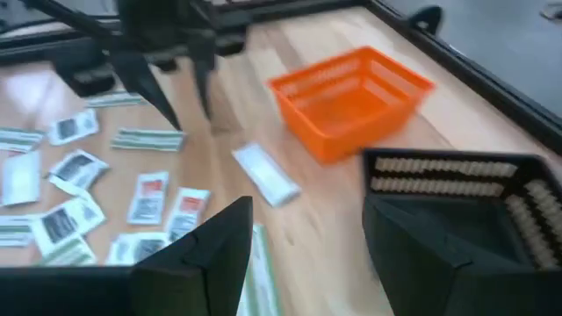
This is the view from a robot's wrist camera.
If you had to point to where the black bin located at 464,197 isn't, would you point left or right of centre? left
Relative to the black bin located at 464,197, is steering to the right a move toward or away from it? toward
